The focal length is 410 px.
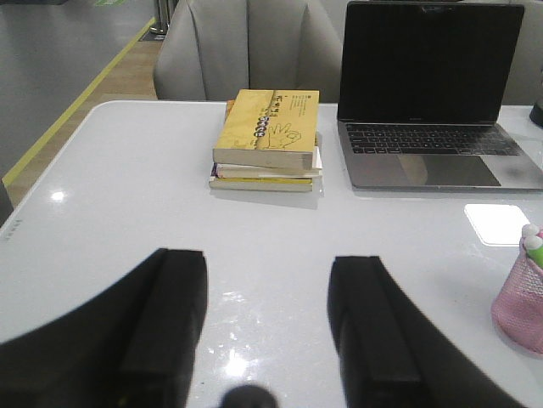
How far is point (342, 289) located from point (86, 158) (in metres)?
0.673

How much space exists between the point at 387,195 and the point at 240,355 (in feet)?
1.071

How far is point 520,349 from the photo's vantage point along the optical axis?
0.417 m

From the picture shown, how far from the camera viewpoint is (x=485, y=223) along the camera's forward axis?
57.1 centimetres

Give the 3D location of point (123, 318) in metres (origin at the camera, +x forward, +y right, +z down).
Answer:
(0.079, -0.028, 0.025)

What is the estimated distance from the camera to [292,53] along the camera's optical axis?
1083 mm

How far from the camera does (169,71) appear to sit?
38.95 inches

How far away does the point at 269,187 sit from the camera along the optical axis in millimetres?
618

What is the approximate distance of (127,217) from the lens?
1.868ft

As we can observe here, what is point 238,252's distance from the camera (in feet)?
1.705

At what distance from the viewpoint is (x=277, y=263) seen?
1.656ft

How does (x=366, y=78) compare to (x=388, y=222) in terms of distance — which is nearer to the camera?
(x=388, y=222)

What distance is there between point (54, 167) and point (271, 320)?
0.439m

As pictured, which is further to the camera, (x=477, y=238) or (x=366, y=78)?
(x=366, y=78)

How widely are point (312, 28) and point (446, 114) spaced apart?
43.0cm

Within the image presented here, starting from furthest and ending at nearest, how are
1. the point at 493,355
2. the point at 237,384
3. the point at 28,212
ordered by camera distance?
the point at 28,212, the point at 493,355, the point at 237,384

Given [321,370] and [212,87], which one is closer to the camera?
[321,370]

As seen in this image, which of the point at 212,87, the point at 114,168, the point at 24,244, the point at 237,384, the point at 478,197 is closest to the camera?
the point at 237,384

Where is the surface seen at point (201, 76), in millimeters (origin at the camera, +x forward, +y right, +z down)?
(1073, -182, -280)

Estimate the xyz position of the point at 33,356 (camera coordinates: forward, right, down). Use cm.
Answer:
(6.5, -3.7, 2.7)

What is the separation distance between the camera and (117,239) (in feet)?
1.757

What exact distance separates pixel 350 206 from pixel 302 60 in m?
0.598

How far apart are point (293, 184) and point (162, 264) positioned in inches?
20.21
